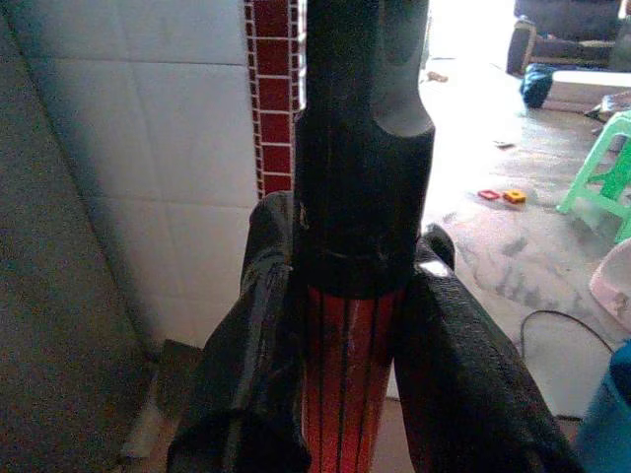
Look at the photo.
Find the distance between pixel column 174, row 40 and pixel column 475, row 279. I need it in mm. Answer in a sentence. Pixel column 475, row 279 lies at a distance from pixel column 174, row 40 of about 1111 mm.
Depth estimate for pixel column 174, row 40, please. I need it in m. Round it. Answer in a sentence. Pixel column 174, row 40 sits 0.54 m from the camera.
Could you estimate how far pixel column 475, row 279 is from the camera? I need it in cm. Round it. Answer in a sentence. The z-distance from the camera to pixel column 475, row 279 is 130 cm.
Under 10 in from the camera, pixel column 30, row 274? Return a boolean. false
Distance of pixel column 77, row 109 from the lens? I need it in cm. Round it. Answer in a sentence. In camera coordinates, pixel column 77, row 109 has a depth of 62 cm.
